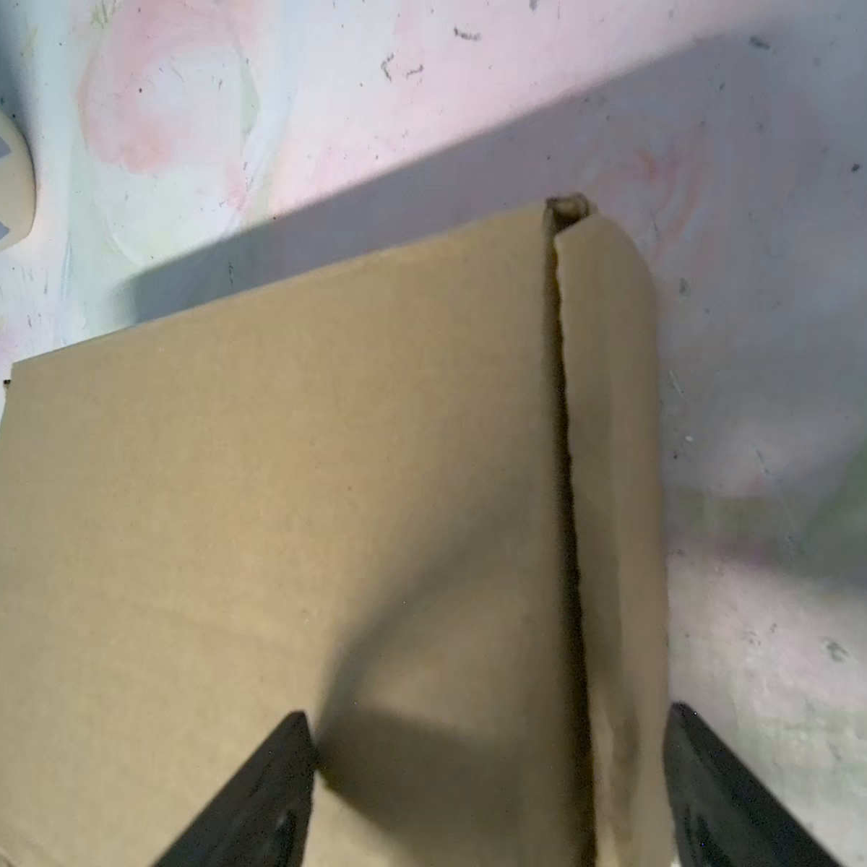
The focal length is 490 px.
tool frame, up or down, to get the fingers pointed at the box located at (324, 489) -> up
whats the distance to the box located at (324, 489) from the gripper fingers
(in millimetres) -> 56 mm
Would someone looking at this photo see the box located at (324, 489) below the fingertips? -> no
